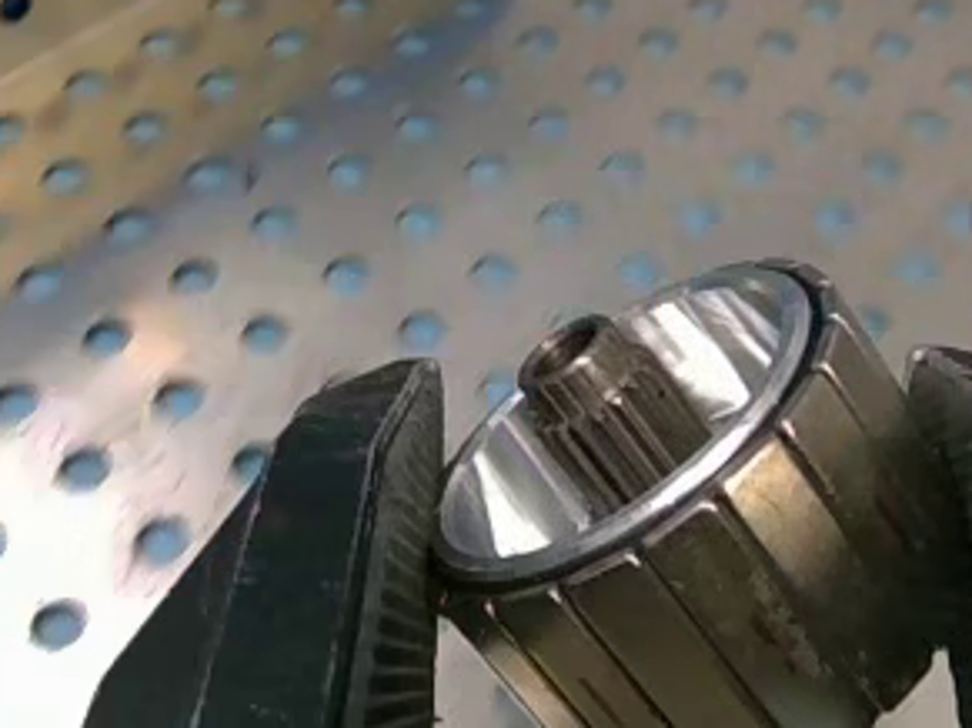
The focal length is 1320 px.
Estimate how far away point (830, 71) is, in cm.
22.1
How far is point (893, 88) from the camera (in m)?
0.220
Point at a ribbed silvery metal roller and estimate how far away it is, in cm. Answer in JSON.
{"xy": [699, 552], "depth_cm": 8.4}
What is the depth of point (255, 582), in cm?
7.2
